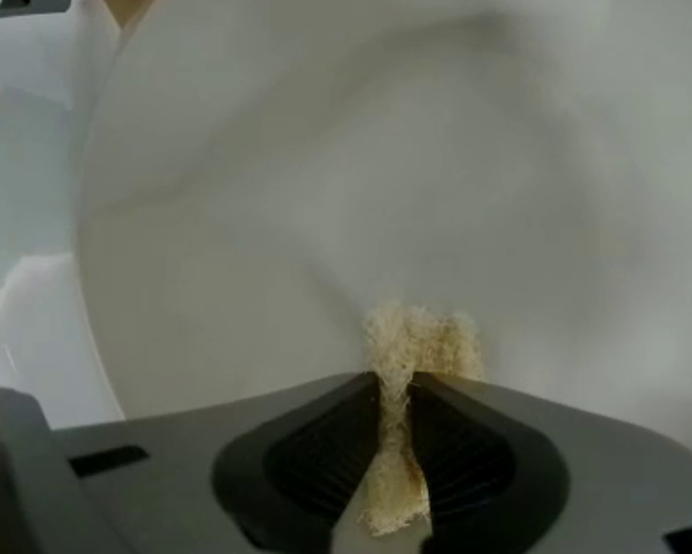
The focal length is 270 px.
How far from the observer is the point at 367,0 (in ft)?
0.347

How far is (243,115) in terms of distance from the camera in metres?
0.146

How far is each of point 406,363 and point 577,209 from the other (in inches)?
4.17

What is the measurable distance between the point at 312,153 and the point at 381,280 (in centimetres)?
7.8

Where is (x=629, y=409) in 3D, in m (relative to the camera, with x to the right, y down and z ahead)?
(0.132, 0.073, 0.082)

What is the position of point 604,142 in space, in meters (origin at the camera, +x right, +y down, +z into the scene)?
(0.123, -0.062, 0.081)

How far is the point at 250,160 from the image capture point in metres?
0.148

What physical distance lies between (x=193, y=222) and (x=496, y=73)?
0.197 meters

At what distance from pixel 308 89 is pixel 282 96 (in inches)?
0.67

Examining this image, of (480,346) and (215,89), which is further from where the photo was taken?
(215,89)

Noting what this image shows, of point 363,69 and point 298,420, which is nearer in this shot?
point 298,420

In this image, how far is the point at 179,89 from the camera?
152mm

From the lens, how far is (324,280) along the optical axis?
0.139 meters

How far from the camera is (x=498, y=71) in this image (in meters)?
0.097

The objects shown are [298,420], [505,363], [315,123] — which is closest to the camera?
[298,420]

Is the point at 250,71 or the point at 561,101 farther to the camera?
the point at 250,71

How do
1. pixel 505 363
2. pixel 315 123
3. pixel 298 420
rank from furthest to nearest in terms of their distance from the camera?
pixel 315 123 > pixel 505 363 > pixel 298 420

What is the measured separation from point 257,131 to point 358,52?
0.246 ft

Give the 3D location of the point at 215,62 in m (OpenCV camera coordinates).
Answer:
(-0.095, -0.137, 0.143)

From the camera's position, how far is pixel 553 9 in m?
0.072

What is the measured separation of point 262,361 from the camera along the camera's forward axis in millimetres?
153

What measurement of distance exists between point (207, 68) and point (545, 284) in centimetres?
23.9

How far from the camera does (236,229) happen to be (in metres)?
0.154
